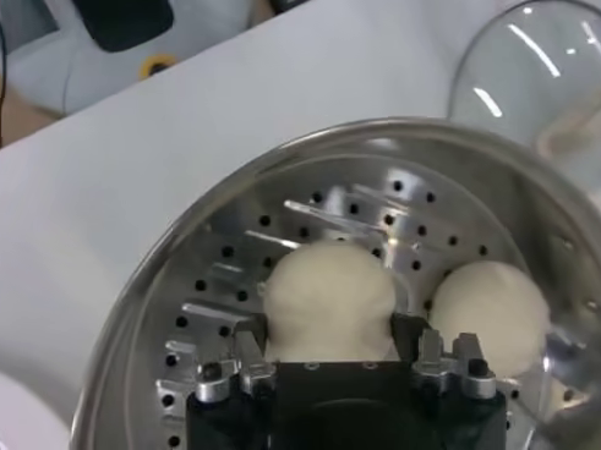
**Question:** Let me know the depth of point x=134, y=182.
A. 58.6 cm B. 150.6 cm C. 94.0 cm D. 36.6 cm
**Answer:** D

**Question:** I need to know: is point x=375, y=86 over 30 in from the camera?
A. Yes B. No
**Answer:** B

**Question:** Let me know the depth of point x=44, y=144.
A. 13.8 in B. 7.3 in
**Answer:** A

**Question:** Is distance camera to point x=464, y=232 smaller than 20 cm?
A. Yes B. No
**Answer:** B

